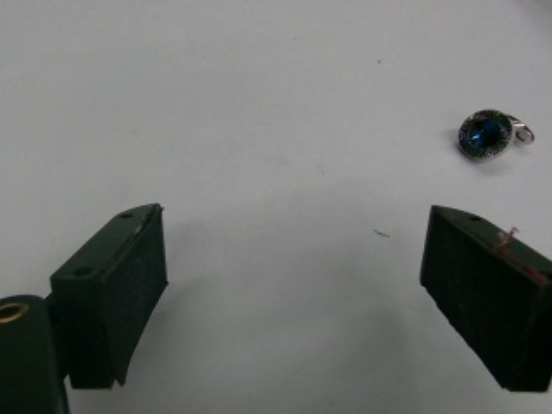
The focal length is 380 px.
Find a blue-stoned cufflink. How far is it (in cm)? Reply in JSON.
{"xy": [490, 128], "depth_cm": 14.1}
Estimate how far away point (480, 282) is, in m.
0.076
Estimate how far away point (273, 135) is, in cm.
14.7
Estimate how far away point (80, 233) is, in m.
0.119
